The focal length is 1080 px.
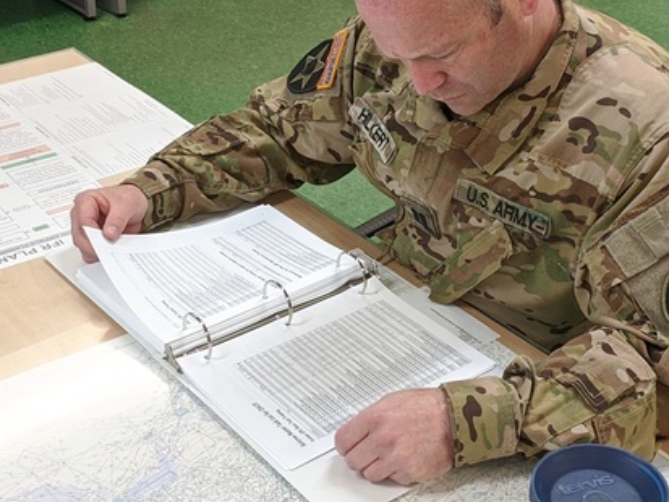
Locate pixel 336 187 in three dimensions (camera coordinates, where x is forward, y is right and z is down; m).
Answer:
(2.99, 0.01, -0.18)

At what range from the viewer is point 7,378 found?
1199 mm

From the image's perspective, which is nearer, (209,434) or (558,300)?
(209,434)

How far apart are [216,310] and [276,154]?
1.14 feet

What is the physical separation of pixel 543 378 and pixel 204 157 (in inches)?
25.0

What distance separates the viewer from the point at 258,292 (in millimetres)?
1304

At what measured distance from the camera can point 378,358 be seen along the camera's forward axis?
47.5 inches

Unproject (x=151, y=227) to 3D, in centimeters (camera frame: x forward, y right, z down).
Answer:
(146, -24, -3)

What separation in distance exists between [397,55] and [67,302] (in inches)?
19.9

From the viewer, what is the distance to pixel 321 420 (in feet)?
3.67

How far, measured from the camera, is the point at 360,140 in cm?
149

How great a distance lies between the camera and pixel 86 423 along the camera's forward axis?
3.71 ft

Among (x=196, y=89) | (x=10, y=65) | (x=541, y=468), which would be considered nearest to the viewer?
(x=541, y=468)

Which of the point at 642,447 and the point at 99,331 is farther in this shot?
the point at 99,331

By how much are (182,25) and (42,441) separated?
3.11 meters

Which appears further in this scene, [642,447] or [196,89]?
[196,89]

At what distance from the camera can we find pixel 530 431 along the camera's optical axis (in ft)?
3.39

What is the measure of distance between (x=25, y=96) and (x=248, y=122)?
20.0 inches

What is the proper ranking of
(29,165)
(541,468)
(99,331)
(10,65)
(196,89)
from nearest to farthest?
(541,468)
(99,331)
(29,165)
(10,65)
(196,89)

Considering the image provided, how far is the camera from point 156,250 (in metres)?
1.40

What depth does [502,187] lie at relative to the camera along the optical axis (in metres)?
1.29

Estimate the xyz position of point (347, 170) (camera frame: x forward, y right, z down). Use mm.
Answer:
(1633, 20, -121)

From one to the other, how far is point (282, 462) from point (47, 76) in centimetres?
110
